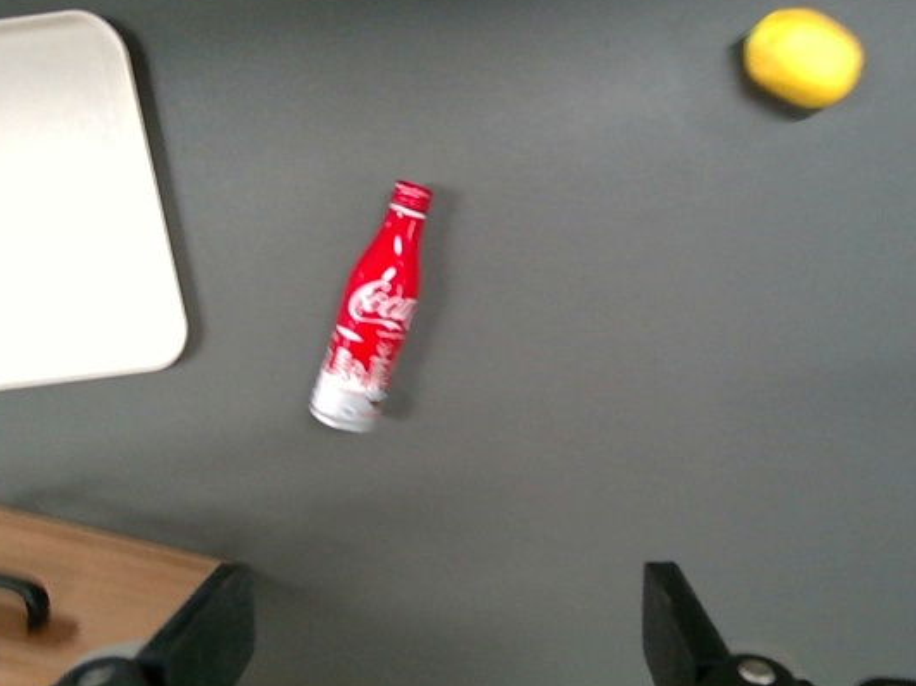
Q1. A horizontal scan of the image sees the coke bottle seen at [371, 307] before the yellow lemon. At which edge, left or right, does the scan finish?
A1. Right.

Q2. Suppose the picture is drawn on a screen starting at its bottom row. Which shows up first, the yellow lemon or the coke bottle seen at [371, 307]?
A2. The coke bottle.

Q3. Suppose a sheet of paper hides the photo's right half. Would most of the yellow lemon be hidden?
A3. Yes.

